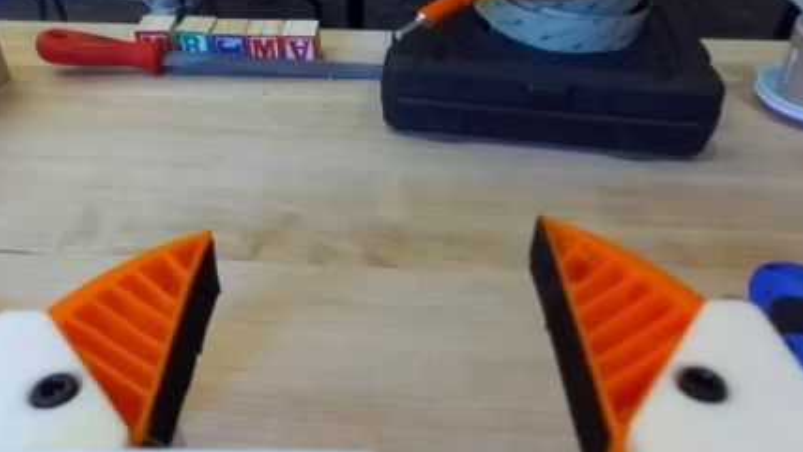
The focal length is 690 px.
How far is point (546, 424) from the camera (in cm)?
32.5
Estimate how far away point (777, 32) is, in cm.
247.5
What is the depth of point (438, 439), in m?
0.318
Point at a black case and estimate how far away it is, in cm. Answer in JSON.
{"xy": [475, 85], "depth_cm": 47.5}
